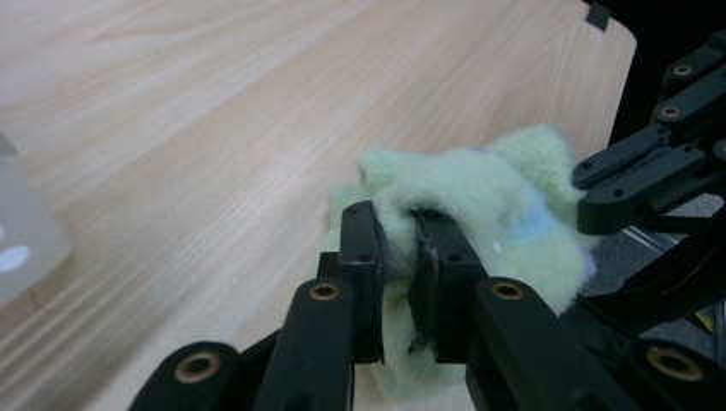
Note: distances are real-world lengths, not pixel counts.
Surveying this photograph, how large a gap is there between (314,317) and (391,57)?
209mm

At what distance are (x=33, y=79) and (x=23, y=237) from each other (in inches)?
3.86

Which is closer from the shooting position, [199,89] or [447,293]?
[447,293]

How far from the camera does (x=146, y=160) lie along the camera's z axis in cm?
15.6

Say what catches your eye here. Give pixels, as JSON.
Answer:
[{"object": "green fabric", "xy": [478, 184]}]

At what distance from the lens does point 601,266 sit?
101.7cm

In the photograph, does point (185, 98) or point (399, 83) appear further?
point (399, 83)

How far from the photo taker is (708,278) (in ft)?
1.106

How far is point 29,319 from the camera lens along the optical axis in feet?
0.385

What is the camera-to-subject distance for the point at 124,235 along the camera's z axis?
0.453ft

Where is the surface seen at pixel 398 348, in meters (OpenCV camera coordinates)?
(0.009, 0.038, 0.100)

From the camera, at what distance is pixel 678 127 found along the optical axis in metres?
0.139

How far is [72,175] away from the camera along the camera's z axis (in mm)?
144

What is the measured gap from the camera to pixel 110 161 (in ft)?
0.497

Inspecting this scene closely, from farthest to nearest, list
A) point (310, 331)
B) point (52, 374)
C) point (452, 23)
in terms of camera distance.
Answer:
1. point (452, 23)
2. point (52, 374)
3. point (310, 331)

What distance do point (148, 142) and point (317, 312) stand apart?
136 millimetres

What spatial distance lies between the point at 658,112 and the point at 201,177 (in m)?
0.188

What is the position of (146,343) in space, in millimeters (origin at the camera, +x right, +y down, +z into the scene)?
(-72, 46, 122)
